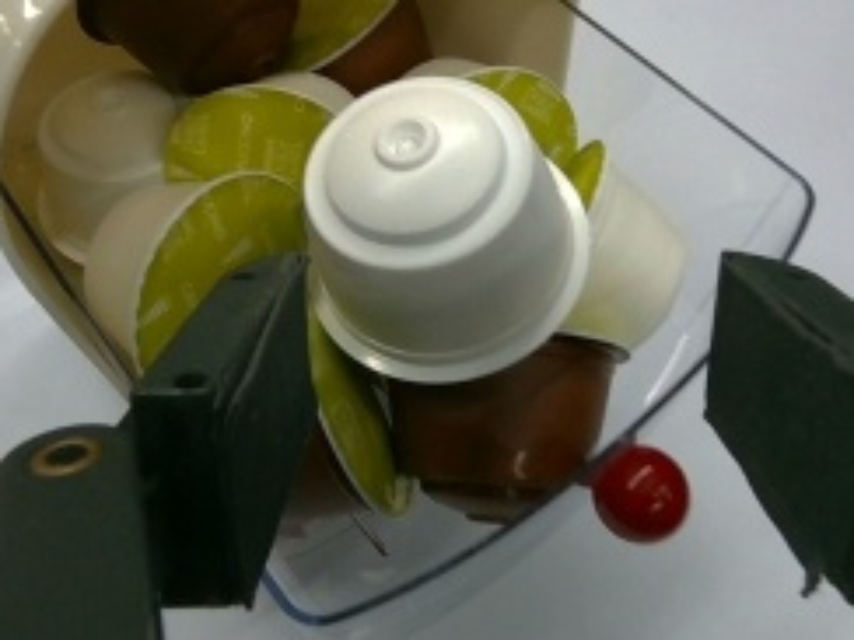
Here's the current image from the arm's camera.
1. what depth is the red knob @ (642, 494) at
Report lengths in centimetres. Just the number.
12.9
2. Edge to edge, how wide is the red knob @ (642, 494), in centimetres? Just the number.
1.7
